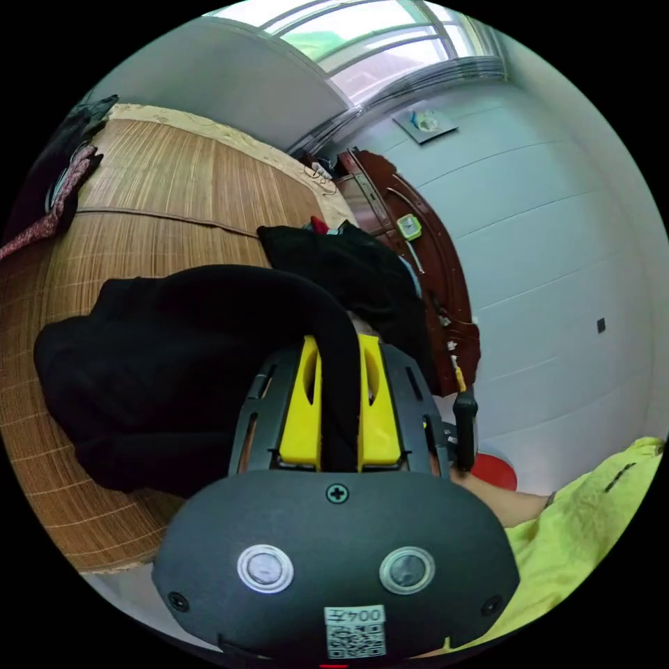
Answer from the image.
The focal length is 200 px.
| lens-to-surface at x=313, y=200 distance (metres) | 1.03 |
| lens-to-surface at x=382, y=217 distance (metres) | 1.30 |
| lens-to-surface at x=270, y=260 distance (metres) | 0.59 |
